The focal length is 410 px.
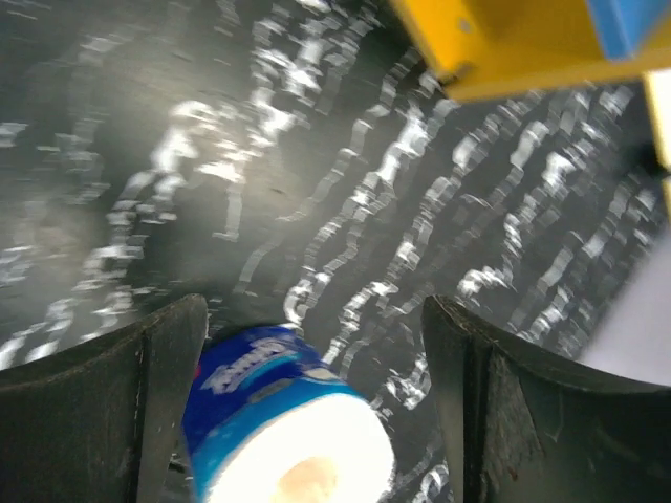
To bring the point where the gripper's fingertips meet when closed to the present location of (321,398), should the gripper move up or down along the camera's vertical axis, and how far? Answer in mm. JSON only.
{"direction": "down", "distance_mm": 59}

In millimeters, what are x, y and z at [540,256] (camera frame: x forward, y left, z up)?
(444, -221, -1)

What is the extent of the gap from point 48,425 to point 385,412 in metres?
0.360

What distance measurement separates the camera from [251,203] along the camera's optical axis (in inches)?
11.18

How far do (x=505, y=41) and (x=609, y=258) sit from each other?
0.329m

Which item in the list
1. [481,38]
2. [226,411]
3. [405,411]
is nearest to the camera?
[226,411]

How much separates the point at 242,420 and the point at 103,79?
0.203 metres

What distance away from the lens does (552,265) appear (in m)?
0.457

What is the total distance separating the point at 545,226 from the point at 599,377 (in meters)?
0.407

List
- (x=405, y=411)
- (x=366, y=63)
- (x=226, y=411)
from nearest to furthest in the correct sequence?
(x=226, y=411) → (x=366, y=63) → (x=405, y=411)

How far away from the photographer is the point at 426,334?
14.1 cm

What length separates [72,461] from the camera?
0.228 feet

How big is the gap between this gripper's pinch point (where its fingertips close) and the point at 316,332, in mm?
189

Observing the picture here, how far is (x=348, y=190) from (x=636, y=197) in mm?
411

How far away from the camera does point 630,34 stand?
8.23 inches

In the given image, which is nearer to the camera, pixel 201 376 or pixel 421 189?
pixel 201 376

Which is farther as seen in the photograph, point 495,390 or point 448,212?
point 448,212

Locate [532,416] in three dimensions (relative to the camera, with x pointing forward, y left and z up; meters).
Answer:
(0.071, -0.034, -0.028)

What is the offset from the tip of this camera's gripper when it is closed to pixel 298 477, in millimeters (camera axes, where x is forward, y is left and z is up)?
(75, 13, -105)

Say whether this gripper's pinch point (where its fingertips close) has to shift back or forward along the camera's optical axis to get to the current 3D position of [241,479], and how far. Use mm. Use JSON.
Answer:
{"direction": "forward", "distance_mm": 50}

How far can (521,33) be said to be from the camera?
12.30 inches

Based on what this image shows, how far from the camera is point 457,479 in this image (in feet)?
0.359

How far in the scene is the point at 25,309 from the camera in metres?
0.236

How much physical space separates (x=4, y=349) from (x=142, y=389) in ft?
0.676

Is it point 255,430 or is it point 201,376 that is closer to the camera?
point 255,430

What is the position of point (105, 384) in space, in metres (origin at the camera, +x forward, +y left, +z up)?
(0.079, 0.044, -0.025)

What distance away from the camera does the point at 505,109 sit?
1.224 feet
